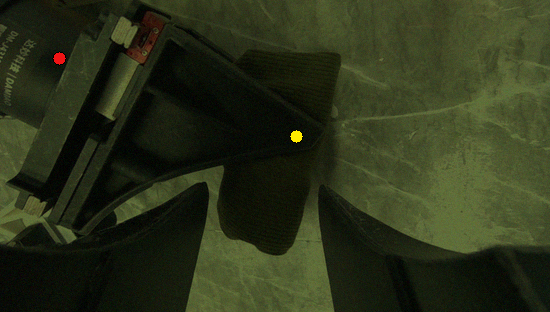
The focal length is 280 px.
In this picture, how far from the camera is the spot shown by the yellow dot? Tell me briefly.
The camera is 132 mm from the spot shown by the yellow dot.
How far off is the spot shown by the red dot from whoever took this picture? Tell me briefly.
That's 111 mm.
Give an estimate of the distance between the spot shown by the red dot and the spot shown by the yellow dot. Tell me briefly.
I get 103 mm.
